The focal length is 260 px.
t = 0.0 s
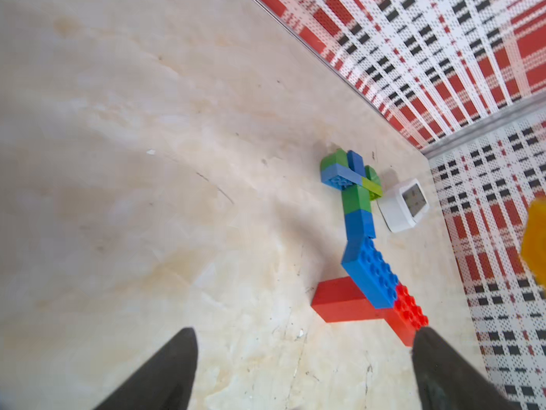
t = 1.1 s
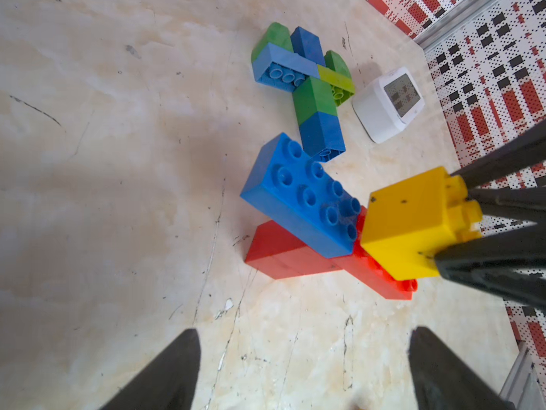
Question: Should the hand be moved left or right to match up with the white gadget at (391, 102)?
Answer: Right.

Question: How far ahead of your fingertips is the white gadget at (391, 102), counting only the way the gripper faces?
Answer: 303 millimeters.

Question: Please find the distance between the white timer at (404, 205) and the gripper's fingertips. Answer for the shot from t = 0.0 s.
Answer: 427 millimeters.

